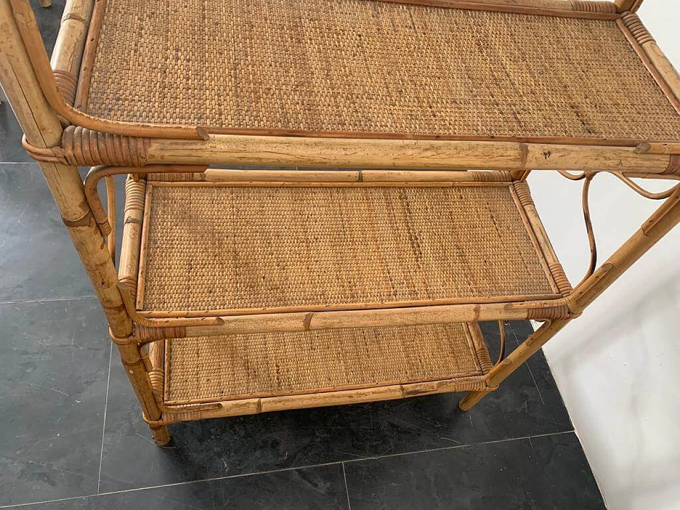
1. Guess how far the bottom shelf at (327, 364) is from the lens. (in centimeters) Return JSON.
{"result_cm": 129.0}
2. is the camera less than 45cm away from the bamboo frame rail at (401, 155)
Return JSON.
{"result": false}
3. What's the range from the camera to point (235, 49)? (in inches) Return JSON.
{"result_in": 36.7}
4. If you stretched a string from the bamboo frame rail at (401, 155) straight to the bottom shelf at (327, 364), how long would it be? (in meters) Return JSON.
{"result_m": 0.512}
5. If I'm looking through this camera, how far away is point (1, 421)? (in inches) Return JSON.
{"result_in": 51.3}
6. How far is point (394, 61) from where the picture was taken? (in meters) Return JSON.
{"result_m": 0.969}
